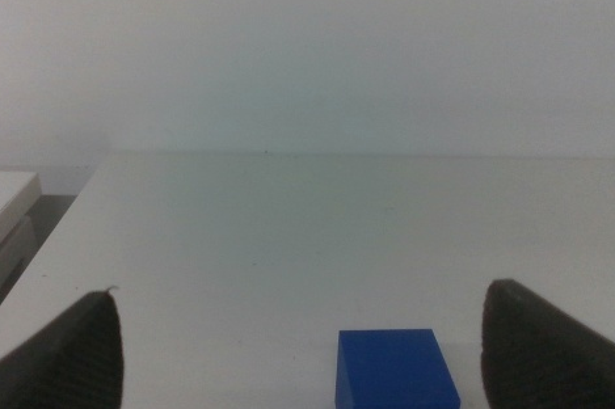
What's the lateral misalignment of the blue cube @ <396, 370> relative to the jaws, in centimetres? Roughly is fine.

right 5 centimetres

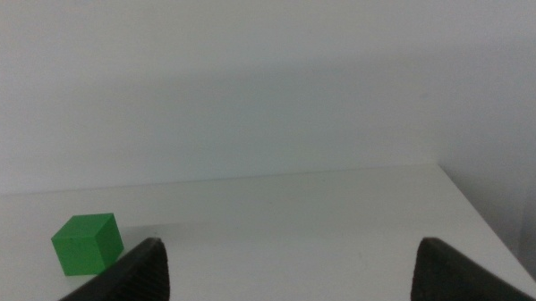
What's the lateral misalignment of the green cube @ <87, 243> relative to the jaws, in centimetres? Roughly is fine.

left 21 centimetres

